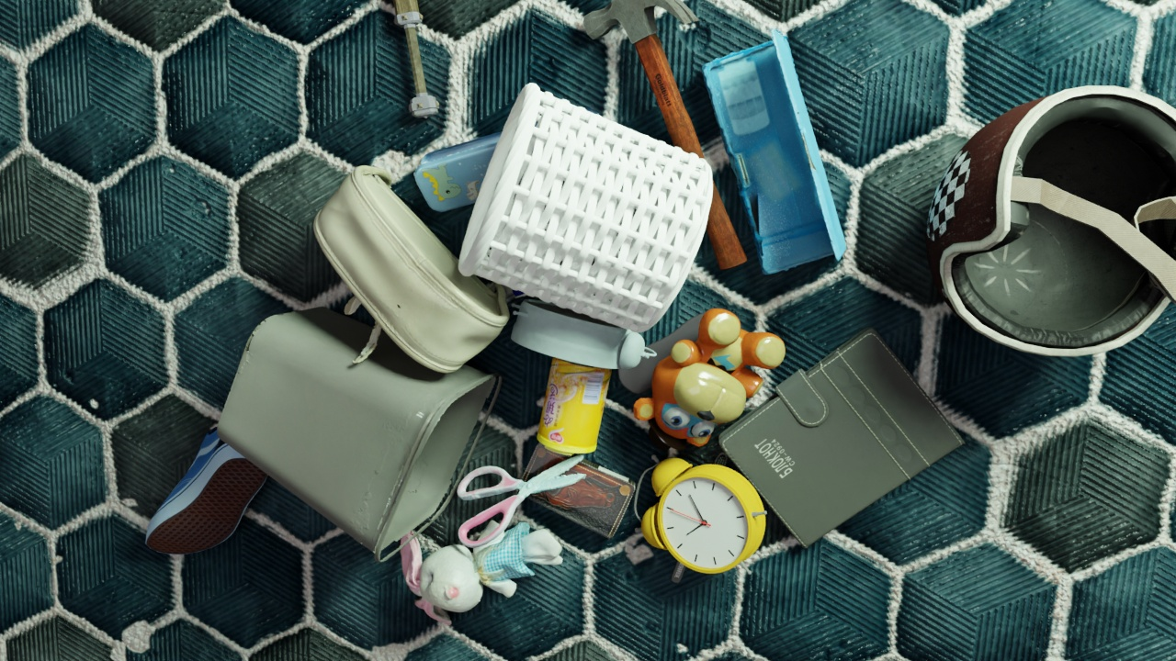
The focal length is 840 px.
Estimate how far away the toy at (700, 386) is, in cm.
89.2
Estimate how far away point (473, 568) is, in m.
0.906
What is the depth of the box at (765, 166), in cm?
83.9
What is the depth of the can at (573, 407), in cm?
92.9
